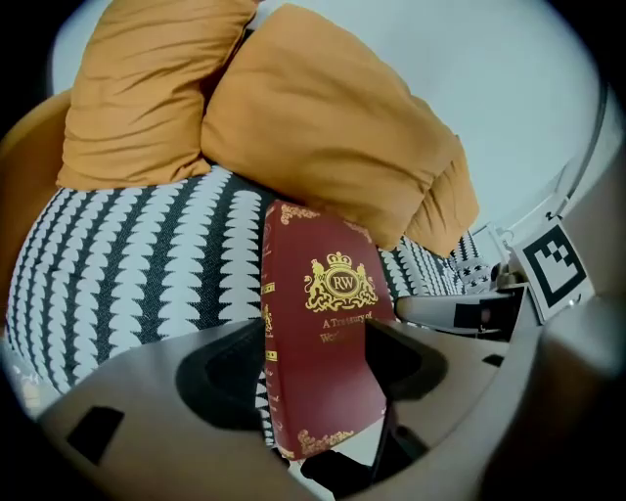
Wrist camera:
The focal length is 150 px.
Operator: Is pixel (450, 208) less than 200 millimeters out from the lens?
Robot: no
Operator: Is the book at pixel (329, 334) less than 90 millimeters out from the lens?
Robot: no
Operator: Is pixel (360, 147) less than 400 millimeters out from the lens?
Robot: yes
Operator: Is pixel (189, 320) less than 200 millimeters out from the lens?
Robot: yes
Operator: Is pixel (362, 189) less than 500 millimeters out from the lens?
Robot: yes
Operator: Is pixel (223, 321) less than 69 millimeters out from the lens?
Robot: no
